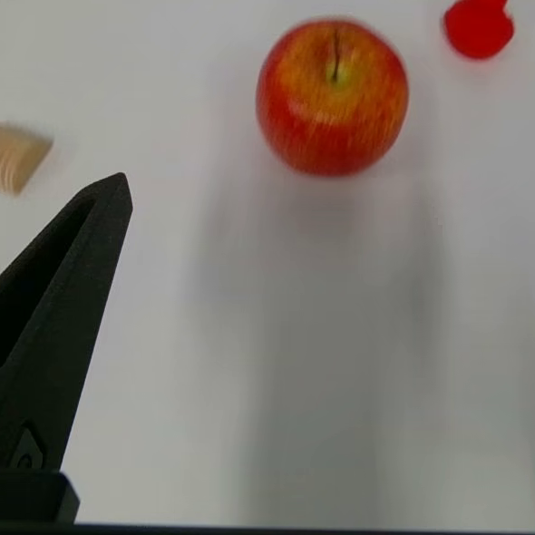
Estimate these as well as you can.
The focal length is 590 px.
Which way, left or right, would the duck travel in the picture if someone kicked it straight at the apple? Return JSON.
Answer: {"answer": "left"}
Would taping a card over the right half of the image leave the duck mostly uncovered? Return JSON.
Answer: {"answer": "no"}
